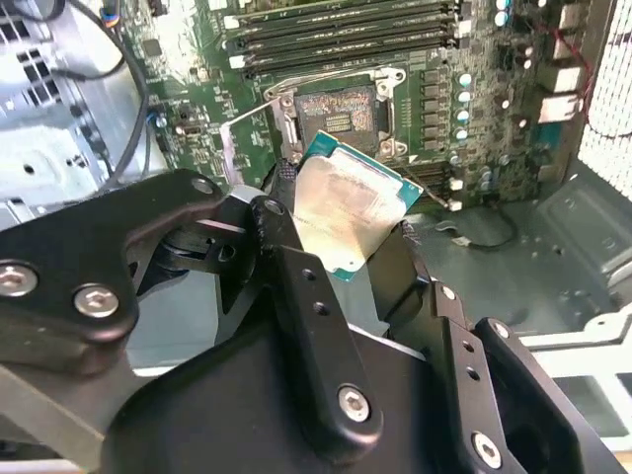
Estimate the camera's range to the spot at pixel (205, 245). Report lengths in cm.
I'd say 10.3 cm.
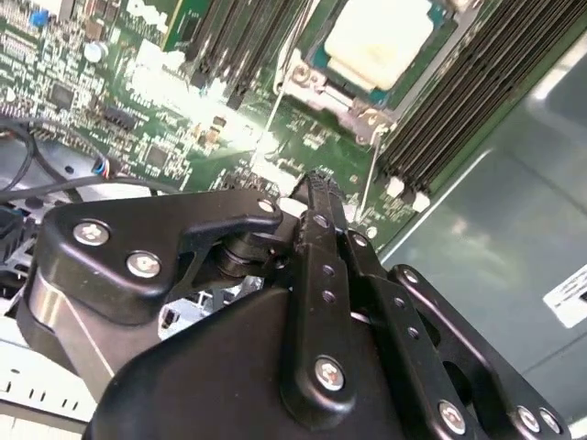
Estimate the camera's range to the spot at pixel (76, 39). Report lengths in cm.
I'd say 18.4 cm.
